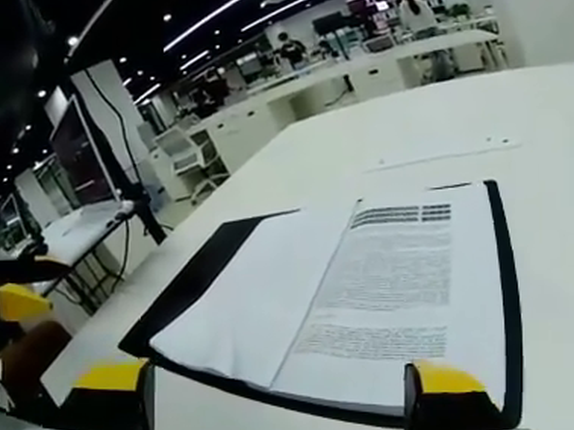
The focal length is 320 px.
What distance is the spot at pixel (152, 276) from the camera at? The distance from the camera to the spot at pixel (152, 276) is 0.57 m.
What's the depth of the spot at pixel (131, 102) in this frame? In this image, the depth of the spot at pixel (131, 102) is roughly 4.32 m.
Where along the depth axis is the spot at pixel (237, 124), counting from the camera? The z-distance from the camera to the spot at pixel (237, 124) is 2.80 m.
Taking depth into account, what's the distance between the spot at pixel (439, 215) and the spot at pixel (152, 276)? The Euclidean distance from the spot at pixel (439, 215) to the spot at pixel (152, 276) measures 0.50 m.
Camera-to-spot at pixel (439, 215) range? The range from the camera to the spot at pixel (439, 215) is 0.34 m.
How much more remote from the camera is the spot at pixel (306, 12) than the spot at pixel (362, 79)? From the camera, the spot at pixel (306, 12) is more distant than the spot at pixel (362, 79) by 3.10 m.
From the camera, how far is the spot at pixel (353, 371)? The range from the camera to the spot at pixel (353, 371) is 0.22 m.
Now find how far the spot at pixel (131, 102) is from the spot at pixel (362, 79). Taking depth into account, the spot at pixel (362, 79) and the spot at pixel (131, 102) are 3.71 m apart.
